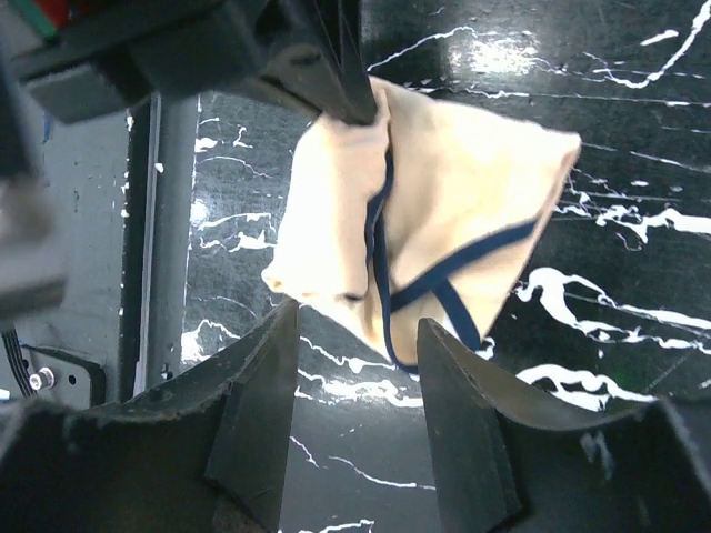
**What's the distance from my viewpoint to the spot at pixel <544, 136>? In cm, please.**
Approx. 16.1 centimetres.

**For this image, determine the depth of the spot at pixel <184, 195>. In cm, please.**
Approx. 24.9 centimetres.

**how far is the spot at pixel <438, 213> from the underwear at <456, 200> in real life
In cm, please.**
Approx. 0.9 centimetres.

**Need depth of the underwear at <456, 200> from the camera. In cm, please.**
Approx. 17.8 centimetres.

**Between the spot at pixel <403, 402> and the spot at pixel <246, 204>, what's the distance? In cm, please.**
Approx. 12.3 centimetres.

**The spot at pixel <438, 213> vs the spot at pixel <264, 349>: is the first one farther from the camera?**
Yes.

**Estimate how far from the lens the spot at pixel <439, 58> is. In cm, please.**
Approx. 18.1 centimetres.

